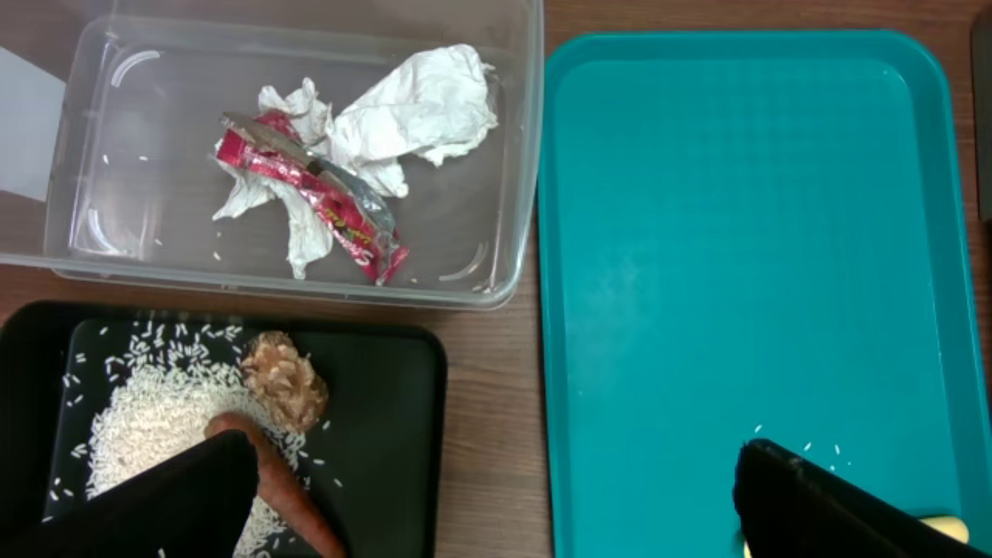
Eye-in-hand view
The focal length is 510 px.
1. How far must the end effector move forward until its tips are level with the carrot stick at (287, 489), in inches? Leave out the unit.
6.1
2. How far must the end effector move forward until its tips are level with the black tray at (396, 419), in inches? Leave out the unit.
7.6
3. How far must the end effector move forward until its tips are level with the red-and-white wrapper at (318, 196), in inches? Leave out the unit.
9.6
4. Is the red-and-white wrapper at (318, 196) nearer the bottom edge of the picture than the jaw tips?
no
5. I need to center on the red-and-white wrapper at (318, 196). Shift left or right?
left
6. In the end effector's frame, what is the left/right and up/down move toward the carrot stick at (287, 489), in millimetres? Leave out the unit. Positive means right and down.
[-133, 186]
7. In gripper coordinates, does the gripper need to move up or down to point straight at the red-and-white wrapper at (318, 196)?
down
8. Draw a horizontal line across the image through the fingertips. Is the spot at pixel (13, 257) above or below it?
above
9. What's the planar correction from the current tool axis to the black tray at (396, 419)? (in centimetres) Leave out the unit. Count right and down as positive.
[-6.9, 16.3]
